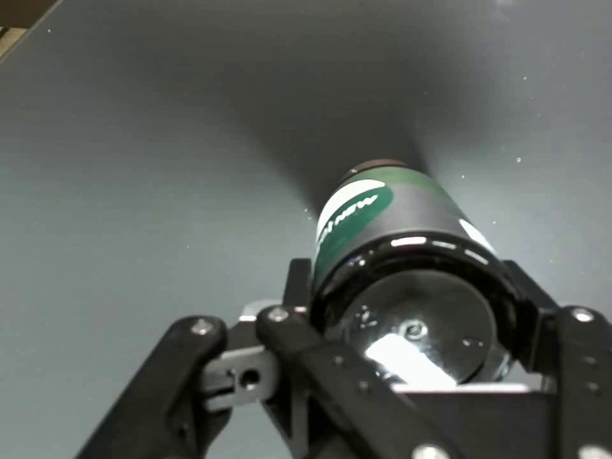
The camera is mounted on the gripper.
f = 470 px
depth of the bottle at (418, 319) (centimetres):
13
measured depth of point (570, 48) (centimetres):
21
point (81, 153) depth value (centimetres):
24
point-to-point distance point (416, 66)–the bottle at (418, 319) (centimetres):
13
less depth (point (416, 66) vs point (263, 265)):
point (416, 66)
